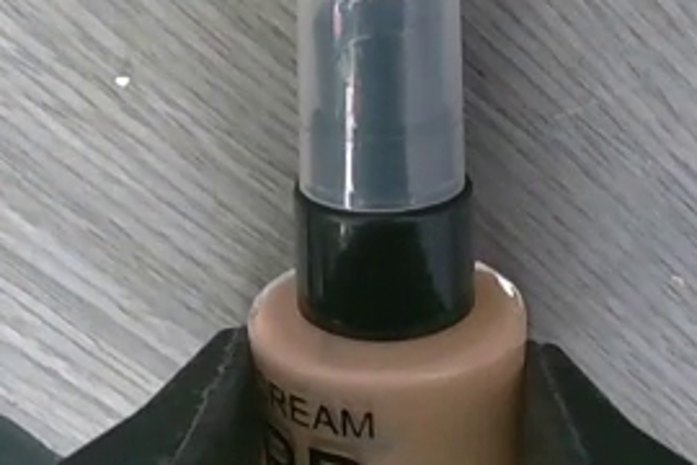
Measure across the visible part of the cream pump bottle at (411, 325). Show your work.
True size: about 3.4 cm
Edge pixels: (249, 325), (525, 325)
Size in pixels = 525 - 249 = 276 px
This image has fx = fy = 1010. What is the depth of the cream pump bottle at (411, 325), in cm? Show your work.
Distance from the camera = focal length * true size / size in pixels = 1010 * 3.4 / 276 = 12.4 cm
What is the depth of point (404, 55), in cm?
10.9
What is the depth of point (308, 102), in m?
0.115
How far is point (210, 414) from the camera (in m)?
0.109
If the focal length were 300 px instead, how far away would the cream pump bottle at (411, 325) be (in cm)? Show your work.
Distance from the camera = focal length * true size / size in pixels = 300 * 3.4 / 276 = 3.7 cm
